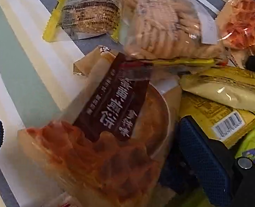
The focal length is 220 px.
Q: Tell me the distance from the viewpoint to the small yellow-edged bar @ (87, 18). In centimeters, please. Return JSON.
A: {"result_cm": 16.1}
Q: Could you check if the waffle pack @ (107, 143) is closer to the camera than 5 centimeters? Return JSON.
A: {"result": false}
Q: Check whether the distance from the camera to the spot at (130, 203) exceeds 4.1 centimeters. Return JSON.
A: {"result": true}
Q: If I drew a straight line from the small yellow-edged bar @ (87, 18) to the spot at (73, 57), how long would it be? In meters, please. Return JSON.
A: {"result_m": 0.035}
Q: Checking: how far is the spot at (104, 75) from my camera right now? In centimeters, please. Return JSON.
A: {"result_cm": 10.7}
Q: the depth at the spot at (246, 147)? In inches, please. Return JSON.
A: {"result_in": 4.2}
